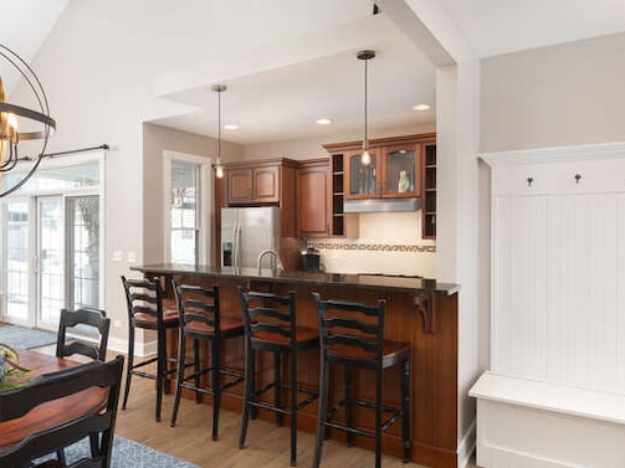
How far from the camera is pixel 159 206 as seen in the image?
17.8 ft

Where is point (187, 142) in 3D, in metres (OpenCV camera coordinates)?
(-1.57, -1.15, 5.83)

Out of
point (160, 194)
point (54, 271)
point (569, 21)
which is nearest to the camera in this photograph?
point (569, 21)

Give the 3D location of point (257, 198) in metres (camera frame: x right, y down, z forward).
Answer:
(-0.70, -0.46, 5.99)

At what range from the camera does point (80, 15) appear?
19.3ft

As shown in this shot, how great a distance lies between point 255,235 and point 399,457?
10.8 feet

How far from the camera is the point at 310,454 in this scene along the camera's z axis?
3.06 meters

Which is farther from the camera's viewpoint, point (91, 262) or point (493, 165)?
point (91, 262)

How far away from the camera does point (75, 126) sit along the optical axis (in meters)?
5.93

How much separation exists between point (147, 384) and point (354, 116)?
3.45 m

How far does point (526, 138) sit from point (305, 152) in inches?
138

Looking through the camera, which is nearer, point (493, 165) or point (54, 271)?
point (493, 165)

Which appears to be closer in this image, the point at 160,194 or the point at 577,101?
the point at 577,101

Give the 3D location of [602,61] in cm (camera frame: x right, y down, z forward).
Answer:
(180, -108, 306)

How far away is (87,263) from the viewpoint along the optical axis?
5.99m

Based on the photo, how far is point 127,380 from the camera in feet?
12.0

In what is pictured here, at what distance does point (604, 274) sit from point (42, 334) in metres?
6.56

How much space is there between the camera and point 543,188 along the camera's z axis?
10.6 feet

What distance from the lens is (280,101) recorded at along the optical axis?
14.8 feet

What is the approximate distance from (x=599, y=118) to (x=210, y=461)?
325 cm

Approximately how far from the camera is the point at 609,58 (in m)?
3.04

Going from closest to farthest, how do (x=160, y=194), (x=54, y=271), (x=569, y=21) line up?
(x=569, y=21) → (x=160, y=194) → (x=54, y=271)

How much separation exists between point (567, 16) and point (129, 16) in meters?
4.54
